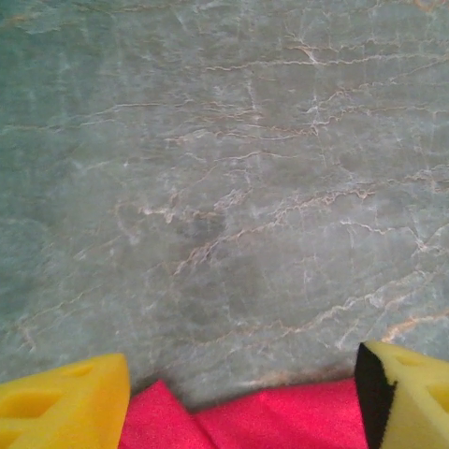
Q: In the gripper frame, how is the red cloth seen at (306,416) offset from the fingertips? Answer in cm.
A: The fingertips will meet the red cloth seen at (306,416) after a gripper-frame move of 3.9cm to the right, 12.5cm down and 7.7cm forward.
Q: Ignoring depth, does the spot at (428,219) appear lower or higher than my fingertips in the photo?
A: In the photo, the spot at (428,219) appears higher than the fingertips.
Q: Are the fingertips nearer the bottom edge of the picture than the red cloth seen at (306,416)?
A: No.
